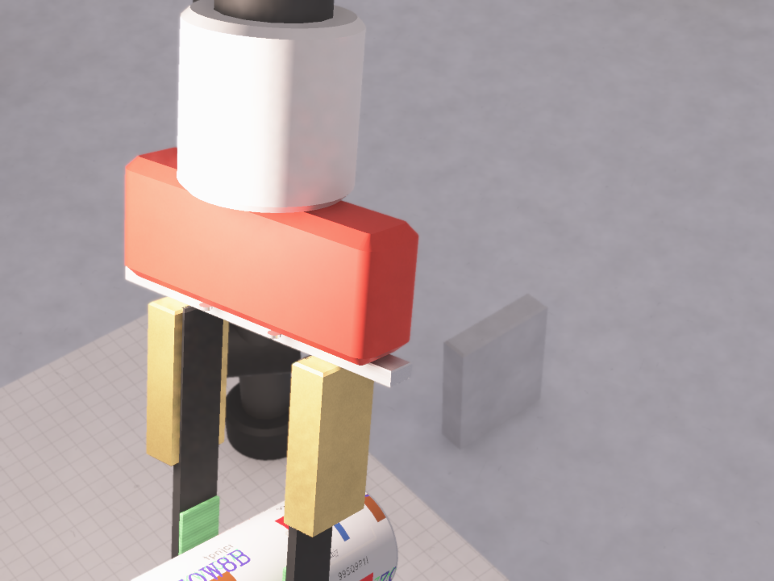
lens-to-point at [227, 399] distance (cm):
111.8
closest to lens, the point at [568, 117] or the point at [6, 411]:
point at [6, 411]
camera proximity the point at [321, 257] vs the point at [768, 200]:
point at [321, 257]
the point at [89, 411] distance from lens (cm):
115.7
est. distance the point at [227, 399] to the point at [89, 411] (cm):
12.4
